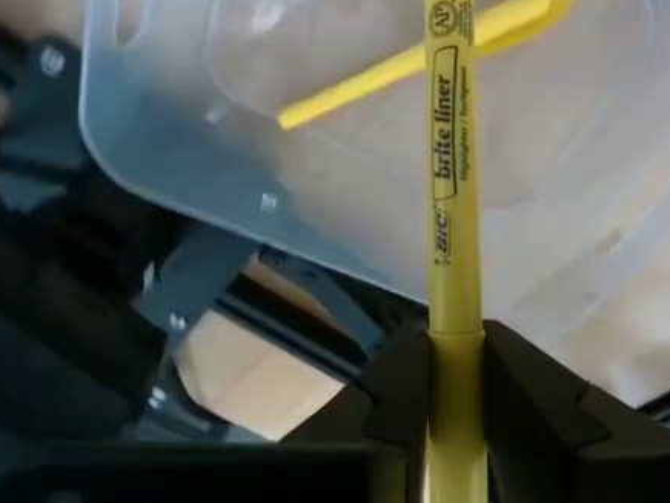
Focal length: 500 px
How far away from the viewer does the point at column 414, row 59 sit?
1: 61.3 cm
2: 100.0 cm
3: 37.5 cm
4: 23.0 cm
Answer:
4
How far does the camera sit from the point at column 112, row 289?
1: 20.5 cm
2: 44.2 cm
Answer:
1
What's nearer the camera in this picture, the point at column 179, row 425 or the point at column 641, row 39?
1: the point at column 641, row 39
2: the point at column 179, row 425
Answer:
1
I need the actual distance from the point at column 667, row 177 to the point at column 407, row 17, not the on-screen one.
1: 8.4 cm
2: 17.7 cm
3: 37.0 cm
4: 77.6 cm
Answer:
2
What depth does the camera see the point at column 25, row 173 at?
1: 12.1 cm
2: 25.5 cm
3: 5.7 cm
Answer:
2
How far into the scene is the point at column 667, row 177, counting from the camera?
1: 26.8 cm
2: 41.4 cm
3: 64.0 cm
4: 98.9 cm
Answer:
1
